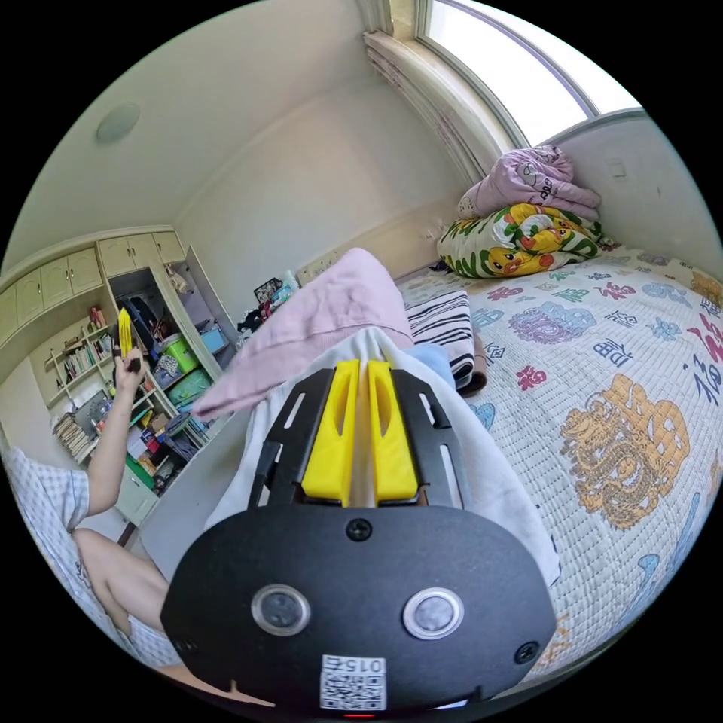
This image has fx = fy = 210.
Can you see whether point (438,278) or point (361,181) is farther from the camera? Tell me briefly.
Farther: point (361,181)
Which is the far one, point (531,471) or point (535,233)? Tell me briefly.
It's point (535,233).
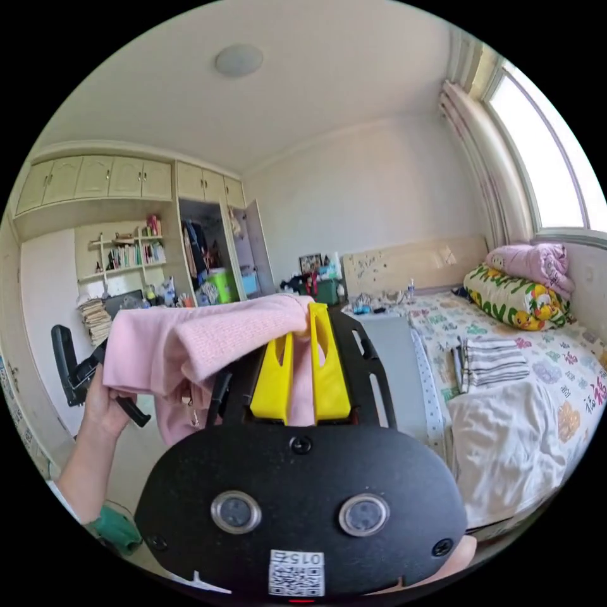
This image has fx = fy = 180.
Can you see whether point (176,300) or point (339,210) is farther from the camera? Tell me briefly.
Farther: point (339,210)
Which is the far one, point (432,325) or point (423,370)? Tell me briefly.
It's point (432,325).
